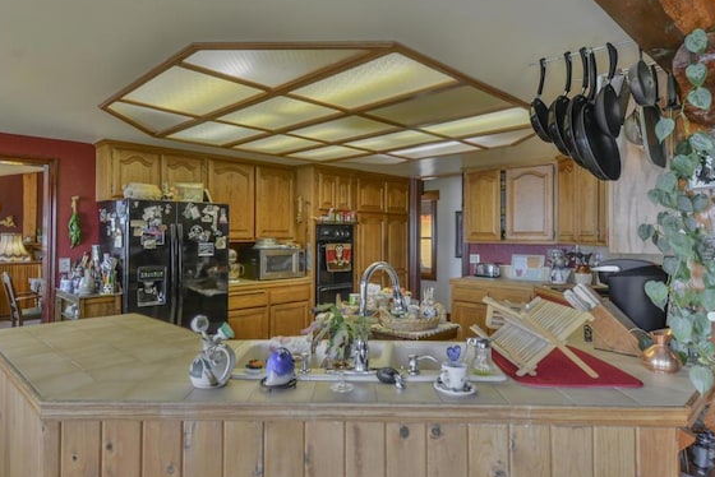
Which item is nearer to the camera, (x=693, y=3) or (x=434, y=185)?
(x=693, y=3)

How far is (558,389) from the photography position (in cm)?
124

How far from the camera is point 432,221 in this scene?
7154mm

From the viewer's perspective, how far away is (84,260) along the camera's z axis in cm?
379

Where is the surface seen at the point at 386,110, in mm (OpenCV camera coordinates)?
(174, -795, 2671)

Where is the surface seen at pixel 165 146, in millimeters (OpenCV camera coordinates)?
(-1861, -895, 4074)

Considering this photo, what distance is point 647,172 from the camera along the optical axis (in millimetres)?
1723

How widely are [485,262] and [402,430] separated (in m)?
4.22

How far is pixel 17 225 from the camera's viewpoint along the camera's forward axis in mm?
8023

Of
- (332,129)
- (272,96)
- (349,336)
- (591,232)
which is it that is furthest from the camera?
(591,232)

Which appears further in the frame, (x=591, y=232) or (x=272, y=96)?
(x=591, y=232)

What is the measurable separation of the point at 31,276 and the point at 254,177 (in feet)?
16.3

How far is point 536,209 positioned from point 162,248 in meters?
3.61

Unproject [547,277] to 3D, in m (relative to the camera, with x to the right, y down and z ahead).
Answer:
(1.96, 0.40, 4.60)

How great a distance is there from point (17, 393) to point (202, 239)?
105 inches

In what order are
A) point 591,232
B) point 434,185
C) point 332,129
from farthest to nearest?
point 434,185
point 591,232
point 332,129

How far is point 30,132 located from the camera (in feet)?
11.6

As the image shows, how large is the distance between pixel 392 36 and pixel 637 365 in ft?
5.01

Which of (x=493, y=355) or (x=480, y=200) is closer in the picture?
(x=493, y=355)

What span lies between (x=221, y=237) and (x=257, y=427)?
10.7 feet

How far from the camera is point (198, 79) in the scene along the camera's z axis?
2.20 m

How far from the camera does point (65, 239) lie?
12.6 feet

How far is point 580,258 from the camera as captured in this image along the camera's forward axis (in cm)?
431
